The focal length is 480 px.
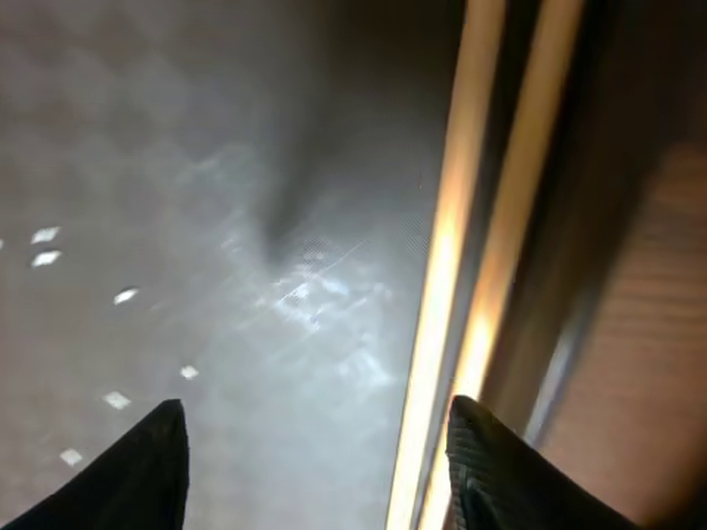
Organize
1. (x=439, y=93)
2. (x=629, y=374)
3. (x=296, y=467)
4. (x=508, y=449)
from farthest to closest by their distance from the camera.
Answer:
1. (x=296, y=467)
2. (x=629, y=374)
3. (x=439, y=93)
4. (x=508, y=449)

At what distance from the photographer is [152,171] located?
10.9cm

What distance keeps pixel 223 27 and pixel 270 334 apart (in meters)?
0.076

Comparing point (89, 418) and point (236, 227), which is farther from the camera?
point (89, 418)

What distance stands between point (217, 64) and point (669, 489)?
166 millimetres

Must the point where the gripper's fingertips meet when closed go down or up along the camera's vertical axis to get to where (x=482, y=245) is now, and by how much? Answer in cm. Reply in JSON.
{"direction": "up", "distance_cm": 3.9}

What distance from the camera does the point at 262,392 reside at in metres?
0.139

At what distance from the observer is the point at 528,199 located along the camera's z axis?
10.5 cm

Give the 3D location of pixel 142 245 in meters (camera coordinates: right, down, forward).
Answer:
(-0.054, -0.005, 0.119)

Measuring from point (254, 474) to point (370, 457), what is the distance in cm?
4.1

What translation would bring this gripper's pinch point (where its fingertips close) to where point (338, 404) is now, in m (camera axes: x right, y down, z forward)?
(0.002, 0.006, 0.043)

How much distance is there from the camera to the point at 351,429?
14.2 cm

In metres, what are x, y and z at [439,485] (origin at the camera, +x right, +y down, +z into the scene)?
(0.026, 0.067, 0.148)

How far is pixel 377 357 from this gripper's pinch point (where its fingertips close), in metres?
0.038

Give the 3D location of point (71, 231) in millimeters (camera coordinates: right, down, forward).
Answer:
(-73, -9, 119)

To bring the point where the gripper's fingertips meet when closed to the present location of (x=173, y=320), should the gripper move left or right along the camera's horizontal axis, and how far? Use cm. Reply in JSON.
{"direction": "left", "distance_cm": 4.4}

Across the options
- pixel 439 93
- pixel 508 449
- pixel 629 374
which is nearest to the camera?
pixel 508 449

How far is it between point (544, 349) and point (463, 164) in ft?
0.173

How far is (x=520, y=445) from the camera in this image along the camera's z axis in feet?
0.246

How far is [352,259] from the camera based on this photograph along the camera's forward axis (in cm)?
11.6

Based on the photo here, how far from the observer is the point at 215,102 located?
0.101m

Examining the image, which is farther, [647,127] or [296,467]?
[296,467]

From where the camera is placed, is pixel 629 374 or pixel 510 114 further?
pixel 629 374

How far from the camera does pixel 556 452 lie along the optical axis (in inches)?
5.51

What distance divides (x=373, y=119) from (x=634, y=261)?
6.6 cm

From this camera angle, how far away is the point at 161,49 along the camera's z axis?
3.79 inches
